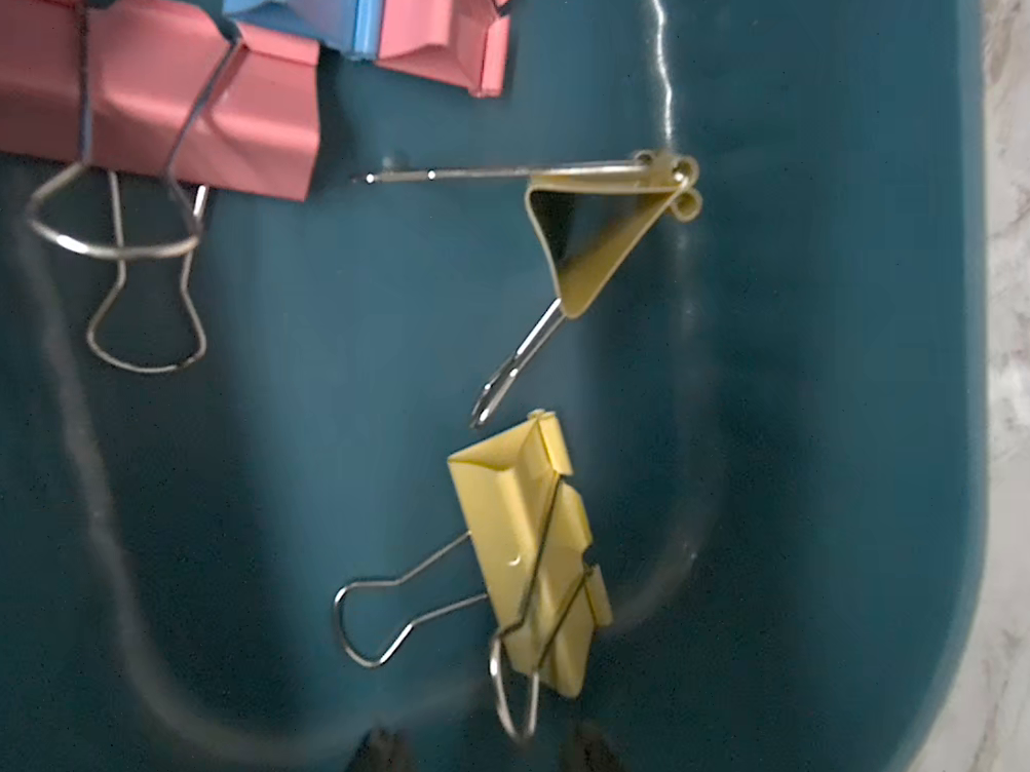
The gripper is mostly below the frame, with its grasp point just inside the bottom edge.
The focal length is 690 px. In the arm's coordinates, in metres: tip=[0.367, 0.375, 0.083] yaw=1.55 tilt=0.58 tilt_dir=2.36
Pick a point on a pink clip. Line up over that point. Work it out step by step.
Pink clip: pixel (443, 36)
Where the gripper would land: (381, 606)
Offset right in the picture ≈ 0.005 m
Offset up in the picture ≈ 0.103 m
Picture right, in the arm's axes = (cos(yaw), sin(yaw)) = (cos(1.55), sin(1.55)) = (0.021, 1.000)
Picture up, in the arm's axes = (-sin(yaw), cos(yaw)) = (-1.000, 0.021)
Move = offset right · picture right + offset up · picture up = 0.005 · (0.021, 1.000) + 0.103 · (-1.000, 0.021) = (-0.103, 0.007) m
Goal = tip + move = (0.367, 0.375) + (-0.103, 0.007) = (0.264, 0.382) m
Length of the move = √((-0.103)² + 0.007²) = 0.103 m
Lined up already (within 0.02 m)? 0.103 ≥ 0.02, so no
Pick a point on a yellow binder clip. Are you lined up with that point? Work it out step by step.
Yellow binder clip: pixel (518, 494)
Where the gripper would land: (381, 606)
Offset right in the picture ≈ 0.025 m
Offset up in the picture ≈ 0.024 m
Picture right, in the arm's axes = (cos(yaw), sin(yaw)) = (cos(1.55), sin(1.55)) = (0.021, 1.000)
Picture up, in the arm's axes = (-sin(yaw), cos(yaw)) = (-1.000, 0.021)
Move = offset right · picture right + offset up · picture up = 0.025 · (0.021, 1.000) + 0.024 · (-1.000, 0.021) = (-0.023, 0.026) m
Goal = tip + move = (0.367, 0.375) + (-0.023, 0.026) = (0.344, 0.401) m
Length of the move = √((-0.023)² + 0.026²) = 0.035 m
Lined up (within 0.02 m)? 0.035 ≥ 0.02, so no
